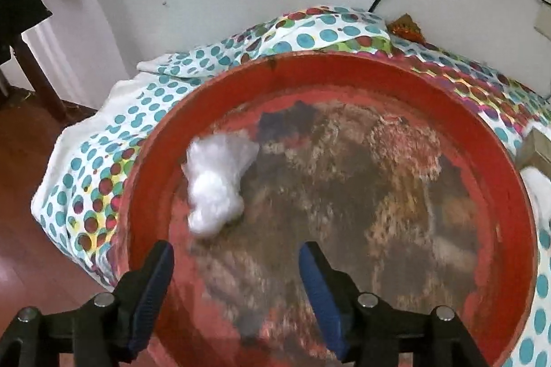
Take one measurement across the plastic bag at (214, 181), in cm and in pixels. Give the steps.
True span: about 7.1 cm
Endpoints: (200, 236), (227, 134)
Span in pixels = sqrt((227 - 200)^2 + (236 - 134)^2) = 106 px
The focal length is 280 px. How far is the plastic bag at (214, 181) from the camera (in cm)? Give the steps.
Distance = focal length * true span / span in pixels = 280 * 7.1 / 106 = 18.8 cm
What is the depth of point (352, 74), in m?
0.259
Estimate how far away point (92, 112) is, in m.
1.184
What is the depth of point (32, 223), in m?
0.973
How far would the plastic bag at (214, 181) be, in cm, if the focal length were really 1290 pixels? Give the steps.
Distance = focal length * true span / span in pixels = 1290 * 7.1 / 106 = 86.4 cm
